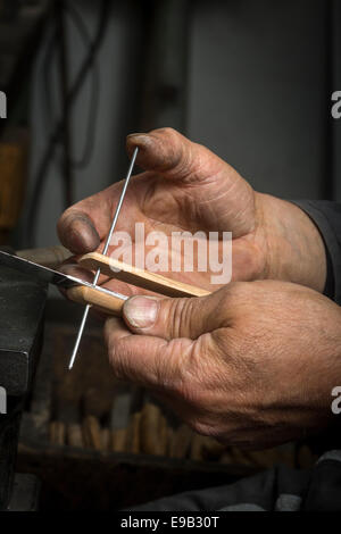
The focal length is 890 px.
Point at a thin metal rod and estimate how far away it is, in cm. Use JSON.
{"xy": [105, 253], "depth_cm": 45.8}
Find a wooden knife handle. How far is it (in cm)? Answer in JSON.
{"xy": [96, 299], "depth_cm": 45.0}
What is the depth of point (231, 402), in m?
0.446
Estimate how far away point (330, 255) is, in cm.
55.9
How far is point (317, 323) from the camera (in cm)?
44.3
